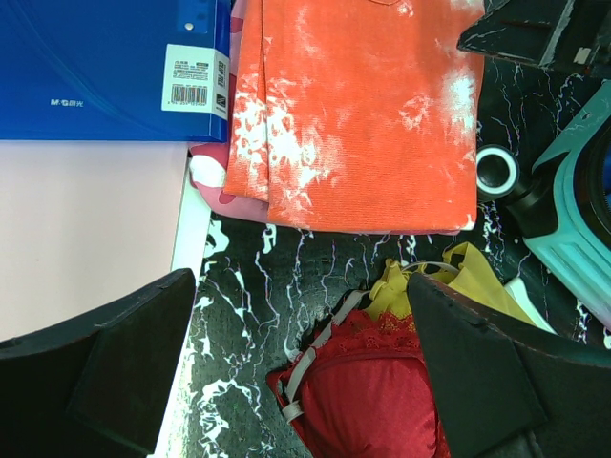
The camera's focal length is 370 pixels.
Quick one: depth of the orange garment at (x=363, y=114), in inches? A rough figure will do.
13
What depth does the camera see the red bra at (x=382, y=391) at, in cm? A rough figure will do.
27
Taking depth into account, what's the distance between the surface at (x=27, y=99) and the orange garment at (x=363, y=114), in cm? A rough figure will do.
29
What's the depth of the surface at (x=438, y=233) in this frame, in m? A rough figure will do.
0.37
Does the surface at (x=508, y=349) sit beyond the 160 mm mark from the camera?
no
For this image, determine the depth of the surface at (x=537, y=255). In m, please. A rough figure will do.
0.39
